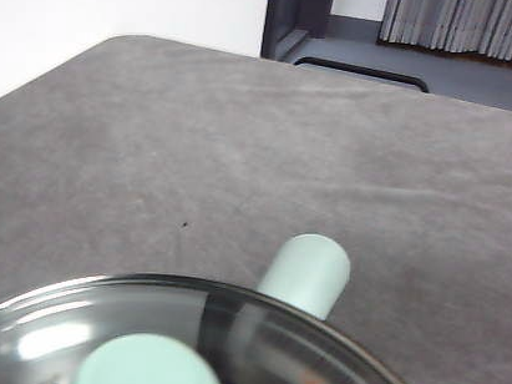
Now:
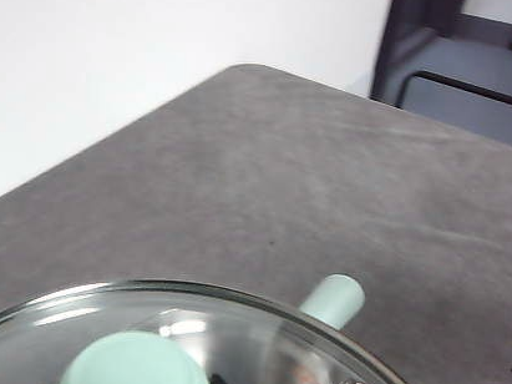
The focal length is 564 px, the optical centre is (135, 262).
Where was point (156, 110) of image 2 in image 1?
[22, 87]
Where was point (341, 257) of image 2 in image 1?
[275, 232]
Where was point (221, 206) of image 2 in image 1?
[114, 187]
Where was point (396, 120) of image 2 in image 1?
[305, 78]
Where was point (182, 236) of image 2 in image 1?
[66, 229]
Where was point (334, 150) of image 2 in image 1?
[242, 113]
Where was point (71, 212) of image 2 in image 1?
out of view
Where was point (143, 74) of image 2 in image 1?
out of view
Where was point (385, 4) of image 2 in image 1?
out of view
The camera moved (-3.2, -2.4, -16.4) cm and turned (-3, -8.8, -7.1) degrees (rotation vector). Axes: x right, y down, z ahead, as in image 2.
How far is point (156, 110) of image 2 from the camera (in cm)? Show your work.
In image 1: (22, 87)
Lens distortion: small
Without the rotation = (22, 87) rotated by (3, 8.8, 7.1) degrees = (133, 50)
Disparity in y = 50 − 110 = -60 px
Pixels from centre = 50 − 262 = -212 px
Depth = (focal length × move down − pixels from centre × move ahead) ÷ disparity = (564 × (-2.4) − (-212) × (-16.4)) ÷ (-60) = (-1353.6 − 3476.8) ÷ (-60) = -4830.4 ÷ (-60) = 80.5 cm
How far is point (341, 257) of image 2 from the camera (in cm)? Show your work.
In image 1: (275, 232)
Lens distortion: small
Without the rotation = (275, 232) rotated by (3, 8.8, 7.1) degrees = (377, 224)
Disparity in x = 377 − 341 = 36 px
Pixels from centre = 377 − 135 = 242 px
Depth = (focal length × move right − pixels from centre × move ahead) ÷ disparity = (564 × (-3.2) − 242 × (-16.4)) ÷ 36 = (-1804.8 − (-3968.8)) ÷ 36 = 2164 ÷ 36 = 60.1 cm
